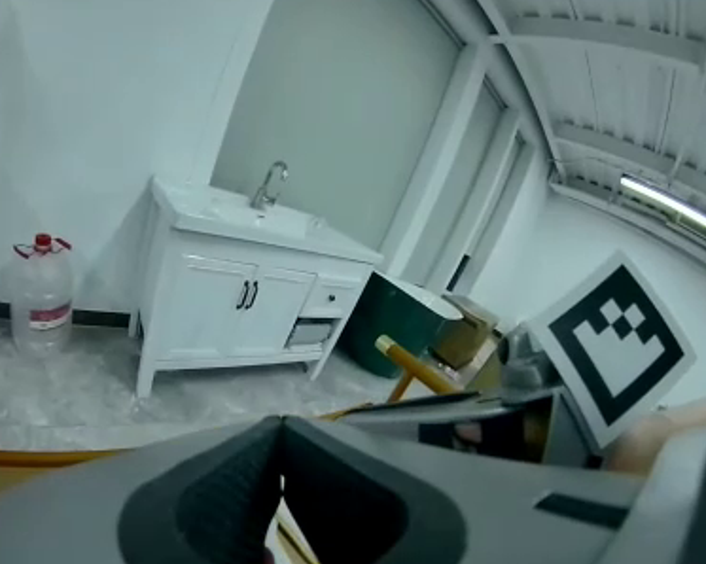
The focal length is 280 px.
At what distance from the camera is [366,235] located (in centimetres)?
221.2

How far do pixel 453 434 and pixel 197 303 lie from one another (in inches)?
37.32

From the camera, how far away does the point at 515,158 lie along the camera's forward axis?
329.0 centimetres

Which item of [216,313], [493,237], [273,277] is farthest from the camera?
[493,237]

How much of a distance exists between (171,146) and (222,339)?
852mm

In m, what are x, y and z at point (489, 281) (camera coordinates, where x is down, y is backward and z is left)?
(-0.009, -3.780, -1.801)

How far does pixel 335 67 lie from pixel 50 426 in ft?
6.98

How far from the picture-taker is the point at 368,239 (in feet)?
7.41

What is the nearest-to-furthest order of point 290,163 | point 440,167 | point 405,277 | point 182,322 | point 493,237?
point 182,322 < point 290,163 < point 440,167 < point 405,277 < point 493,237

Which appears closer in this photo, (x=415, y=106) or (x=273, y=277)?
(x=273, y=277)

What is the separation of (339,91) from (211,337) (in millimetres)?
1491

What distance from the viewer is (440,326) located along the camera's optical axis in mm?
1790

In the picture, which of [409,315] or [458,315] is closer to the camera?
[409,315]

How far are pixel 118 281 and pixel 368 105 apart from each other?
1.75m

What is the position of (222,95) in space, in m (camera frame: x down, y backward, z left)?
(-0.815, -0.996, 0.518)

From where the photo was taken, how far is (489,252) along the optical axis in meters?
3.53

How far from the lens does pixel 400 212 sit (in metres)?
2.33

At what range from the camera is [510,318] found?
13.656 feet

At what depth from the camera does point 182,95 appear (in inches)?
35.02

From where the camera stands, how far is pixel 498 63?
2092mm

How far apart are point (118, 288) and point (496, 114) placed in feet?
11.59

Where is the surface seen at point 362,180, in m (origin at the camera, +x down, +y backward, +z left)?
(-0.690, -1.919, -0.082)
